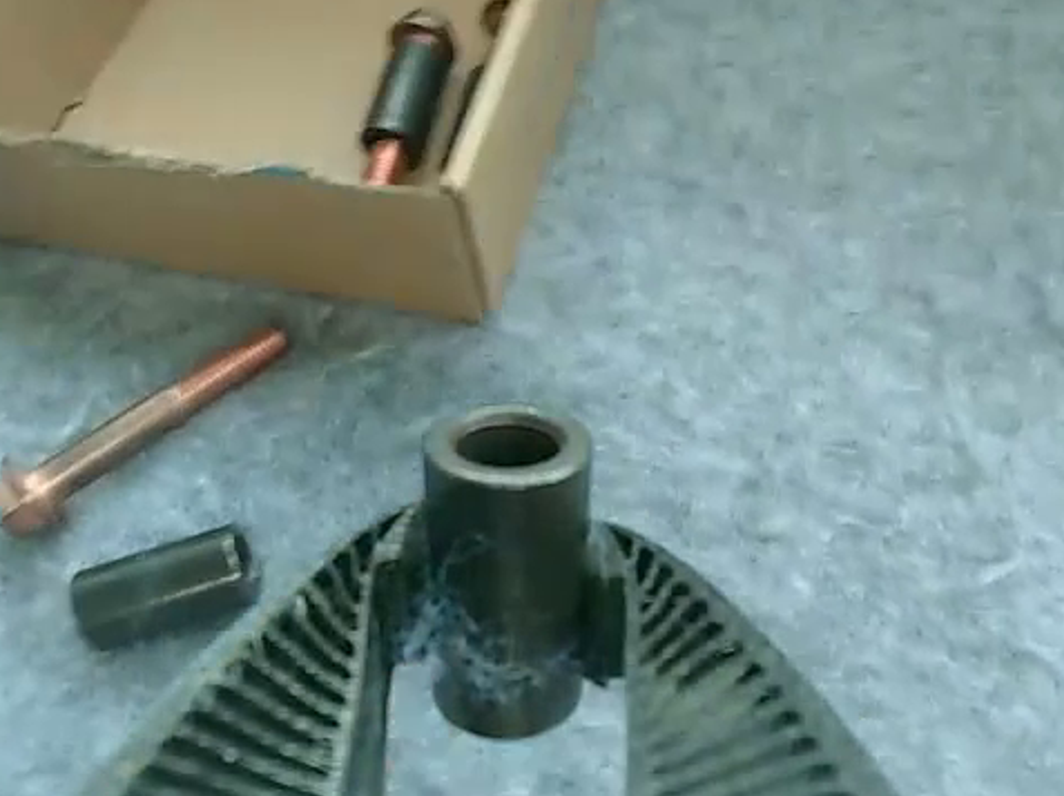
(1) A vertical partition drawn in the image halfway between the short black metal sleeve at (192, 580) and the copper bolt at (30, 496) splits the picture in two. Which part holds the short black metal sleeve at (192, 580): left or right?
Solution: right
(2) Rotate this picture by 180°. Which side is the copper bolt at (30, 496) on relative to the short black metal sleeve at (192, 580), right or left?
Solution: right
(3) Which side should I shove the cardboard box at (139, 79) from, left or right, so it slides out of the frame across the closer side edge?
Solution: right
